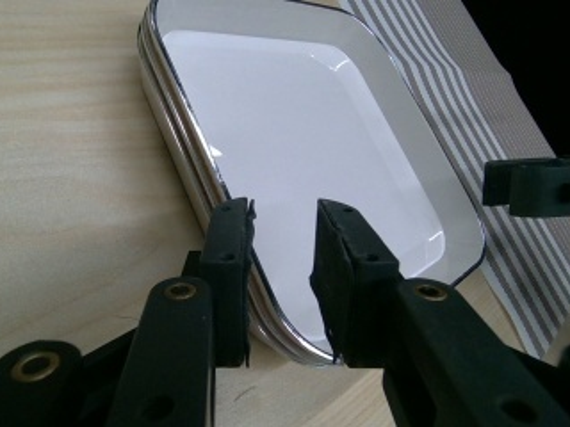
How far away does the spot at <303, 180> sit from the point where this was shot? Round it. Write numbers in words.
Eighteen centimetres.
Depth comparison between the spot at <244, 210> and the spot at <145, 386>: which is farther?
The spot at <244, 210>.
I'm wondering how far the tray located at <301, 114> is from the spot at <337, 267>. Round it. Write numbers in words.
Thirteen centimetres.
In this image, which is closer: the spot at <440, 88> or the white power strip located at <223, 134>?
Not in the image.
